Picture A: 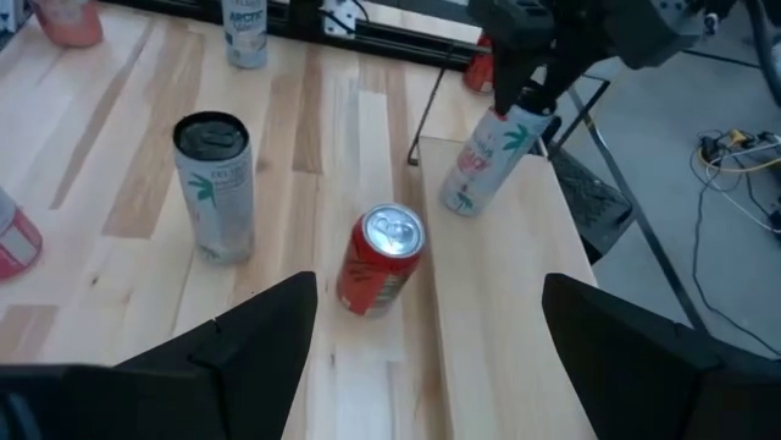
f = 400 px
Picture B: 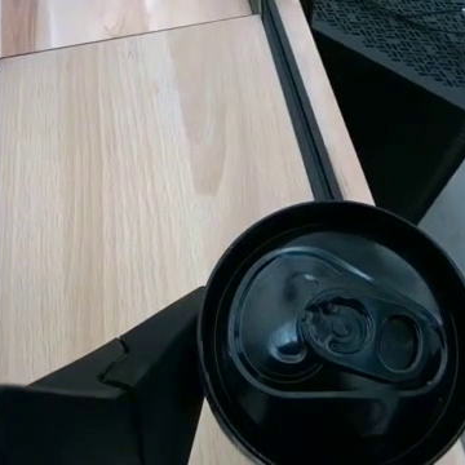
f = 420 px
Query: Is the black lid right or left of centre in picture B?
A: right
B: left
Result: A: right
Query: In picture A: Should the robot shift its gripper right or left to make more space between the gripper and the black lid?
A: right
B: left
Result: A: right
